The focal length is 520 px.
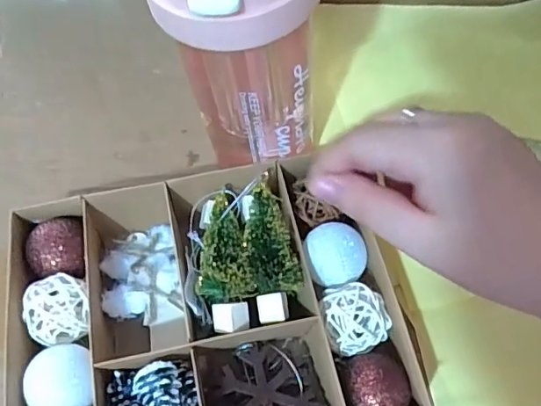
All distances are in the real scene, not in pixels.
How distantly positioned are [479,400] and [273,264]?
5.68 inches

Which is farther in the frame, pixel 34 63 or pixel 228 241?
pixel 34 63

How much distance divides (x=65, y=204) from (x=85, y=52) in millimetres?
161

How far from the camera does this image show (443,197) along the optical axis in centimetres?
22.0

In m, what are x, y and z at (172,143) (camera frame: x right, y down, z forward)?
(-0.072, -0.044, 0.383)

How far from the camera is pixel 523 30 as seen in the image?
43.3cm

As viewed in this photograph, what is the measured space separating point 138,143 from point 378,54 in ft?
0.66

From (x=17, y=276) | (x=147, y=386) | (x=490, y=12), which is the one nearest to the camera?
(x=147, y=386)

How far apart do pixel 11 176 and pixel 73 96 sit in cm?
7.9

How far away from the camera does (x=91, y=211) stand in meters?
0.32

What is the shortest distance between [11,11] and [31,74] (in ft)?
0.23

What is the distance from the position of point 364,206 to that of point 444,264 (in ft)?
0.14

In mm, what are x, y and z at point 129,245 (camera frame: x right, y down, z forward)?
(-89, 27, 328)

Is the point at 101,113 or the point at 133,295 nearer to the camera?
the point at 133,295

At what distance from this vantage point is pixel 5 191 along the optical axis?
0.37m

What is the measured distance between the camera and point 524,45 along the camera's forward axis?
43.0 cm

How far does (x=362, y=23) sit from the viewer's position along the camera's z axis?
43.5 centimetres

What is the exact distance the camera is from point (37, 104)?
403 mm

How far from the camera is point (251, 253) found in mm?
288

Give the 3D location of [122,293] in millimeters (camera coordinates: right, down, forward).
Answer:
(-88, 54, 311)

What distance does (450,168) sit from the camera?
0.712 feet

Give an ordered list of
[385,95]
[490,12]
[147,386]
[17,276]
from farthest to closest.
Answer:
[490,12]
[385,95]
[17,276]
[147,386]

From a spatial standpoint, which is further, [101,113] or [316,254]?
[101,113]
